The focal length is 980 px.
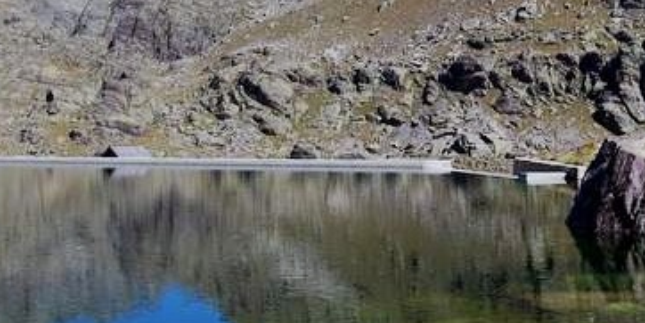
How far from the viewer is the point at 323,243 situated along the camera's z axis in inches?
3134

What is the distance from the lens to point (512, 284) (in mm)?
59058

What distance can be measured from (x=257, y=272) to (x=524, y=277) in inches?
669

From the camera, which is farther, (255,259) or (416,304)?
(255,259)

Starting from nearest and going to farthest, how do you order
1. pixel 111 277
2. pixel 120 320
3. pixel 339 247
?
pixel 120 320
pixel 111 277
pixel 339 247

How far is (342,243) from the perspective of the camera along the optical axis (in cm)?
7961

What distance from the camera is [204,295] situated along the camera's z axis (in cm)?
5738

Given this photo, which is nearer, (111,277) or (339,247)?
(111,277)

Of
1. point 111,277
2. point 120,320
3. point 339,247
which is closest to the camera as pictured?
point 120,320

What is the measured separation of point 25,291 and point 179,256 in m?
18.3

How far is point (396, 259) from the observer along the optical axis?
69889 millimetres

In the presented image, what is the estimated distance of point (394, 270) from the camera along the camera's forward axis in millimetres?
65022

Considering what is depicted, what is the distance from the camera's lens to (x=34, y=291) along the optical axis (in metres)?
55.9

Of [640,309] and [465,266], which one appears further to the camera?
[465,266]

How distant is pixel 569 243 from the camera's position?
78758mm

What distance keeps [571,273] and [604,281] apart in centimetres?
308

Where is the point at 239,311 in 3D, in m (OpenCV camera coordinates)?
(-4.47, 8.00, 52.64)

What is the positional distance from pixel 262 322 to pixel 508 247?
31551 millimetres

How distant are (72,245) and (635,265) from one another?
4167cm

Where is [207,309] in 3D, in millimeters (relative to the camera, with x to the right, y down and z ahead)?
(-6241, 7993, 53051)

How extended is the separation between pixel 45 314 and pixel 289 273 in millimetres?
18702

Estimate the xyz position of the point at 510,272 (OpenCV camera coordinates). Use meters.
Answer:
(11.79, 6.98, 63.83)

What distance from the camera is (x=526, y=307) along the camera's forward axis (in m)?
51.9
